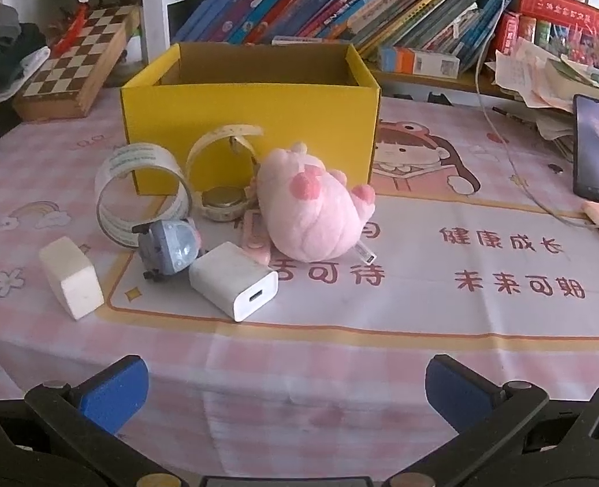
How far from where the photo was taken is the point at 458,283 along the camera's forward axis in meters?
0.344

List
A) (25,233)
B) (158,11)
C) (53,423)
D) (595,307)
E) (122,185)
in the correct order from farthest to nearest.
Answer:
(158,11) > (122,185) > (25,233) > (595,307) > (53,423)

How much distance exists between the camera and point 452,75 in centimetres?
72.0

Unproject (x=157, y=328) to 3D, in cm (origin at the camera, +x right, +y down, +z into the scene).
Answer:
(-10.1, 6.0, 29.3)

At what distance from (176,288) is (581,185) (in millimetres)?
509

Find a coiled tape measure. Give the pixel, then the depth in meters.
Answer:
[223, 173], 0.415 meters

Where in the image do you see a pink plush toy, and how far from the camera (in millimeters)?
(313, 207), 310 millimeters

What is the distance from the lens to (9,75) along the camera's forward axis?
1.972 ft

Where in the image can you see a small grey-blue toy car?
[170,249]

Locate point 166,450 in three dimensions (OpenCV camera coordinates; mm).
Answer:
(-111, 174, 321)

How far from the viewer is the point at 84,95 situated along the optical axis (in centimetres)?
60.7

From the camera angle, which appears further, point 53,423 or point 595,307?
point 595,307

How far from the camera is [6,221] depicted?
0.391 m

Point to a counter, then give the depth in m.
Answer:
[414, 352], 0.287 m

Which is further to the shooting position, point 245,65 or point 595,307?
point 245,65

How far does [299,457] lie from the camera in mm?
294

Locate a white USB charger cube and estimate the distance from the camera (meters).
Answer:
(233,289), 0.291 meters

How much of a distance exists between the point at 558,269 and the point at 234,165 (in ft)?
1.089

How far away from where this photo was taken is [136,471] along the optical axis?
2.25 inches

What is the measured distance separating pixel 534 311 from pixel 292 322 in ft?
0.660

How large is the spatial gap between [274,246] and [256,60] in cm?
30.6

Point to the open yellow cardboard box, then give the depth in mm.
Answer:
(299, 111), 377 mm

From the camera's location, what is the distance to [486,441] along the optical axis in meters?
0.066
